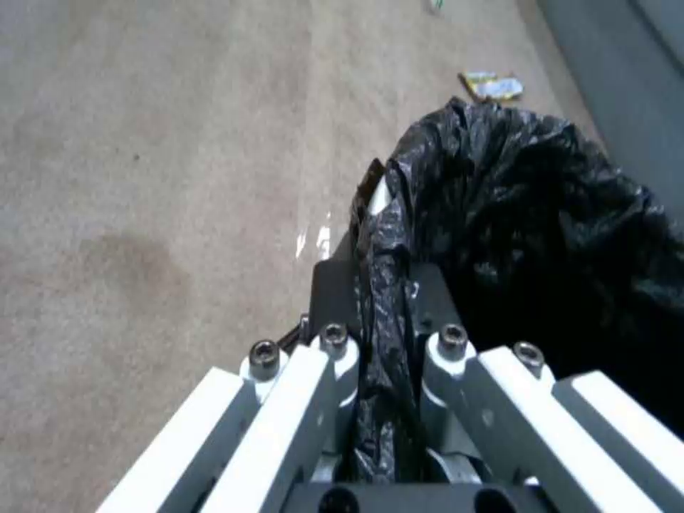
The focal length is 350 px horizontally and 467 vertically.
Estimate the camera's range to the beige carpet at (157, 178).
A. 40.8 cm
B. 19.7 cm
A
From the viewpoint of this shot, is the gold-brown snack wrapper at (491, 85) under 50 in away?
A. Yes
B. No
A
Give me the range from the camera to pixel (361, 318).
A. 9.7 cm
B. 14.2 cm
A
